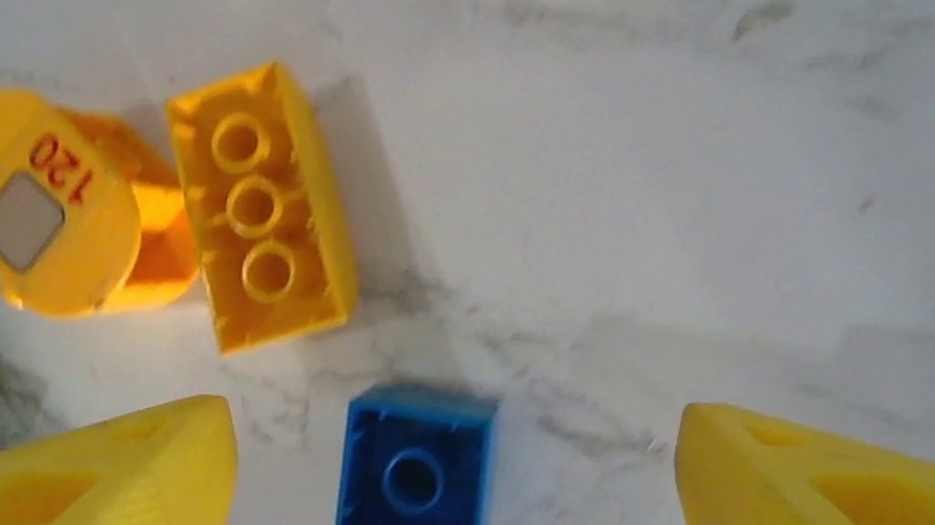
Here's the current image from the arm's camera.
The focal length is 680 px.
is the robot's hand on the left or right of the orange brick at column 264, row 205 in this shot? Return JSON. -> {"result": "right"}
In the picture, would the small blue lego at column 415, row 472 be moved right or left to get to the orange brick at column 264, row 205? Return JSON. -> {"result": "left"}
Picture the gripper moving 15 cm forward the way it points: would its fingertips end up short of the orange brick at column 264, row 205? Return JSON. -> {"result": false}
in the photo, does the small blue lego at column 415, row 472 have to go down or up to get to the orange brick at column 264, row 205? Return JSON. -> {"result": "up"}
